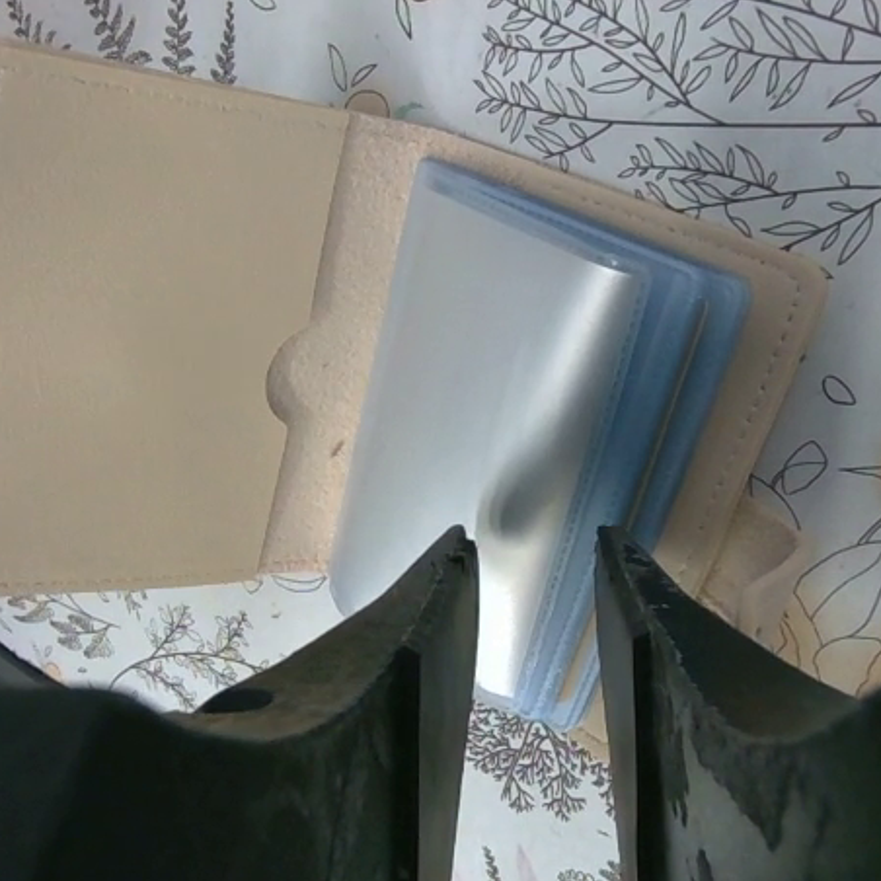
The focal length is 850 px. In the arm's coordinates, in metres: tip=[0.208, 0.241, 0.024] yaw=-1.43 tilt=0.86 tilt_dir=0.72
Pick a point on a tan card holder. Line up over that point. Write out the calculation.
Tan card holder: pixel (184, 203)
Where the gripper would land: (540, 543)
Error right in the picture ≈ -0.057 m
Error up in the picture ≈ 0.060 m
Picture right, in the arm's axes = (cos(yaw), sin(yaw)) = (cos(-1.43), sin(-1.43)) = (0.140, -0.990)
Picture up, in the arm's axes = (-sin(yaw), cos(yaw)) = (0.990, 0.140)
Move = error right × picture right + error up × picture up = -0.057 × (0.140, -0.990) + 0.060 × (0.990, 0.140) = (0.051, 0.065) m
Goal = tip + move = (0.208, 0.241) + (0.051, 0.065) = (0.259, 0.306) m
Length of the move = √(0.051² + 0.065²) = 0.083 m
Lined up already (within 0.02 m)? 0.083 ≥ 0.02, so no
